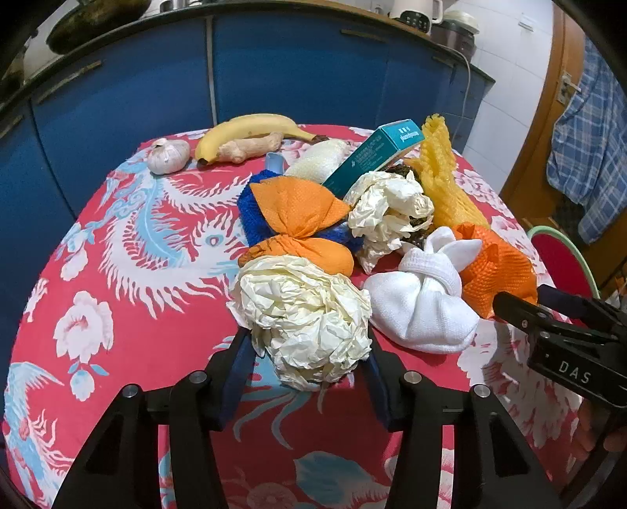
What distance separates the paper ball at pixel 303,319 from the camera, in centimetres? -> 8.5
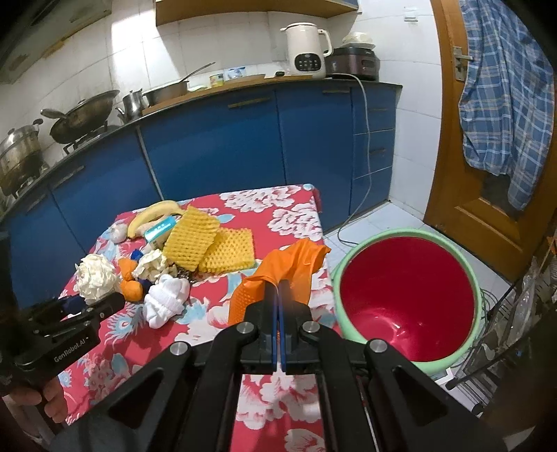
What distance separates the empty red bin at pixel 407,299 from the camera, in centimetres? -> 38.7
